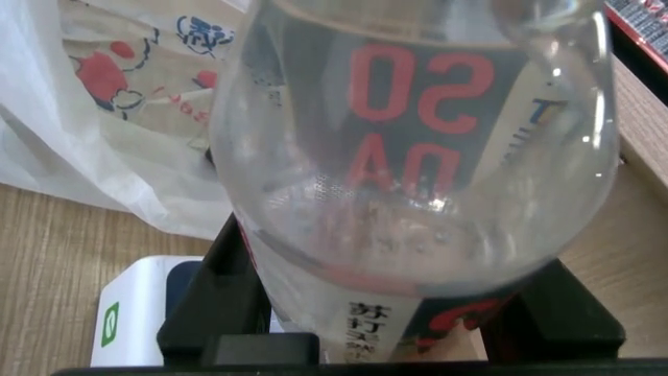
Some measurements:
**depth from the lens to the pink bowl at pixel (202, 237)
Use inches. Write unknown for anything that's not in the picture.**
unknown

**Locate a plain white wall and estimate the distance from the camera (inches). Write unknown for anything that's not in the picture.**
unknown

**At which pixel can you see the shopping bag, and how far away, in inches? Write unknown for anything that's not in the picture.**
(115, 115), 9.8 in

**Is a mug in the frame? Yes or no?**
no

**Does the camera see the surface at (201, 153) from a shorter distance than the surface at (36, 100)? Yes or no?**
no

